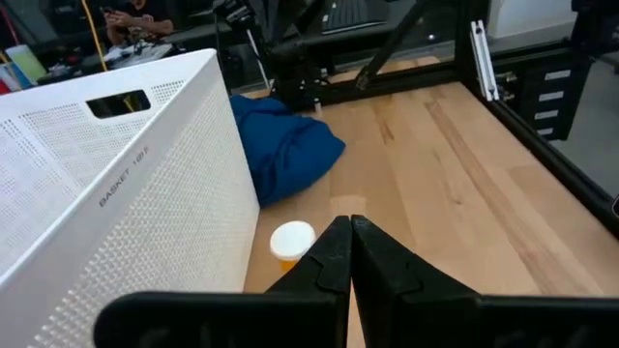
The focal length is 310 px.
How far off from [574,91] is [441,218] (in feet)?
1.723

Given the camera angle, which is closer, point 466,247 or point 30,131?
point 466,247

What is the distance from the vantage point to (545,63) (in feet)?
2.049

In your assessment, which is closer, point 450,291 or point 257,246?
point 450,291

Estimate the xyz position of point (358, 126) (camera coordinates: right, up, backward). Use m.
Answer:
(0.087, 0.096, -0.590)

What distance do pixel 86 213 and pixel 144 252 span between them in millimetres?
51

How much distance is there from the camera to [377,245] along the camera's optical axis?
81 millimetres

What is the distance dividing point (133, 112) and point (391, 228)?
347mm

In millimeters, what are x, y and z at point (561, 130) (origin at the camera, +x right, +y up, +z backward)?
(556, 105, -690)

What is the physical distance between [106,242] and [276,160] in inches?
11.24

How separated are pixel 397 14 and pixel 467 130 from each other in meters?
0.549

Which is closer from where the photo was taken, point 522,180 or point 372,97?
point 522,180

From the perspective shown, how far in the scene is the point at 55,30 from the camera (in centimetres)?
285.1

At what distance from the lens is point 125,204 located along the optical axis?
170 mm

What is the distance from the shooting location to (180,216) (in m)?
0.228

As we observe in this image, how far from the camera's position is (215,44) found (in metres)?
0.963

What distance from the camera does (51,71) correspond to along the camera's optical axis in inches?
77.10

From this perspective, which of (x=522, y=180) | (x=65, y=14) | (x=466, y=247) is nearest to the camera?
(x=466, y=247)

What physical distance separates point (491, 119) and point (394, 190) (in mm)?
238

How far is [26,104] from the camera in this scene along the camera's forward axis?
1.258 ft

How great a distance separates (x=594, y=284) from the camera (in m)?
0.277

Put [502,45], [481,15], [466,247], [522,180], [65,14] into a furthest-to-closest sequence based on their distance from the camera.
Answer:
[65,14] → [502,45] → [481,15] → [522,180] → [466,247]

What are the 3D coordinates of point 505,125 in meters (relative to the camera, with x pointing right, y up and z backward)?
(0.313, 0.084, -0.503)
